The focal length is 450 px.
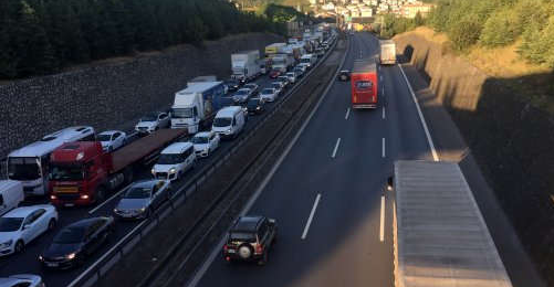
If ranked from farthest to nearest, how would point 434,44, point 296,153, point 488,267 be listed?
point 434,44 > point 296,153 > point 488,267

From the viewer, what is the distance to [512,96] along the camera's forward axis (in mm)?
22919

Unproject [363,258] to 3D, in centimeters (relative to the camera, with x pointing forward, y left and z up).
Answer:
(1689, -324, -434)

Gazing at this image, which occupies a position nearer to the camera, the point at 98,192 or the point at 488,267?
the point at 488,267

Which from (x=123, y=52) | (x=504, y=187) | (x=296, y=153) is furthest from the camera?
(x=123, y=52)

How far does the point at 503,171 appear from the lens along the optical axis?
20.8 metres

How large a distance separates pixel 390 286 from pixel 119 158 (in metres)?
19.3

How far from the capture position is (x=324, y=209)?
850 inches

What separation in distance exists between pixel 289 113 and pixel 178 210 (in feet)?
66.9

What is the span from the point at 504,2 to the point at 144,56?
42.0 meters

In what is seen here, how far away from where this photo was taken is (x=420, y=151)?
28846 millimetres

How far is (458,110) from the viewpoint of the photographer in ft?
114

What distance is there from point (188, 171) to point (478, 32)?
33.8 metres

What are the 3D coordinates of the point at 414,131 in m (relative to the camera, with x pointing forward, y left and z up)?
(34.17, -10.40, 0.88)

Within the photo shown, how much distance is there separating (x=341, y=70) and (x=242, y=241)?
61.1m

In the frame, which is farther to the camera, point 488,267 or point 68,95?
point 68,95

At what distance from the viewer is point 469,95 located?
32.8 meters

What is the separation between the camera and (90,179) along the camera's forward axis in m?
24.2

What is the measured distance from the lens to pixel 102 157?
25.8m

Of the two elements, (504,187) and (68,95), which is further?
(68,95)

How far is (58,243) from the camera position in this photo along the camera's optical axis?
59.5 feet

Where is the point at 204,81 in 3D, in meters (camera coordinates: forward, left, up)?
(52.37, 8.31, 7.12)

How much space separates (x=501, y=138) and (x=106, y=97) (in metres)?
34.2
